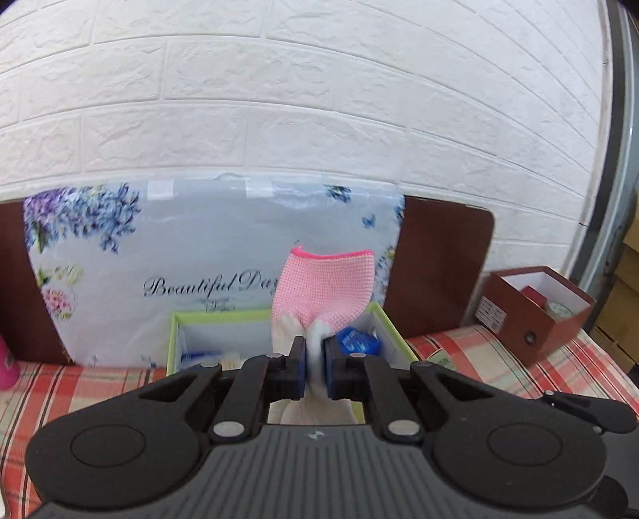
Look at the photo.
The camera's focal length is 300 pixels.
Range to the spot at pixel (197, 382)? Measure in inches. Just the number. 3.1
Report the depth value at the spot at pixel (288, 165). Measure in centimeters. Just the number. 32.5
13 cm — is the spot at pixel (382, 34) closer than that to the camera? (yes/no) no
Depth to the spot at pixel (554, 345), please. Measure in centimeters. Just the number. 43.7
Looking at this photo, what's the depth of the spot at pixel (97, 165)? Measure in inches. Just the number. 9.8
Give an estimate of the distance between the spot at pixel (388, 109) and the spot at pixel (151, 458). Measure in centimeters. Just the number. 38.9
